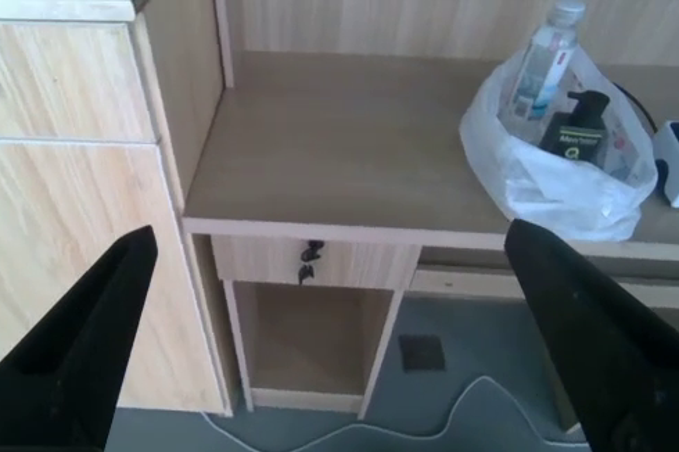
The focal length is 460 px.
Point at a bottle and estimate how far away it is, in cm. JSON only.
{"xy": [550, 49], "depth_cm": 54.2}
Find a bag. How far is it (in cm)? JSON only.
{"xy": [571, 196], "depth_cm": 46.8}
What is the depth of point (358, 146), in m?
0.618
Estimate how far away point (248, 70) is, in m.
0.737
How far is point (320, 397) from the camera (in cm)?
93.1
